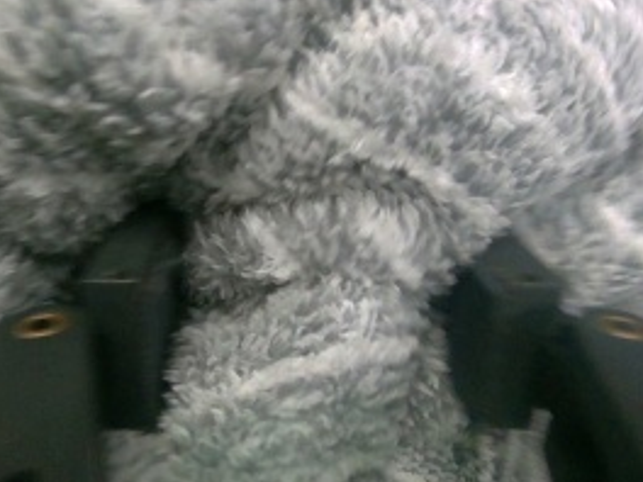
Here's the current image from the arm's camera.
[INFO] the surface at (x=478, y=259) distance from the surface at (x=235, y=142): 4.1 centimetres
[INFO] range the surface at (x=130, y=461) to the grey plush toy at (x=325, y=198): 4.8 centimetres
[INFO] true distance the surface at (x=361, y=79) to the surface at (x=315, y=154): 1.3 centimetres
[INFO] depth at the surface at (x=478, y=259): 8.4 centimetres
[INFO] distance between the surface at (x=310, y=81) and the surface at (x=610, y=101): 4.6 centimetres
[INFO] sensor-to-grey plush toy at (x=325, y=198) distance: 8.0 centimetres
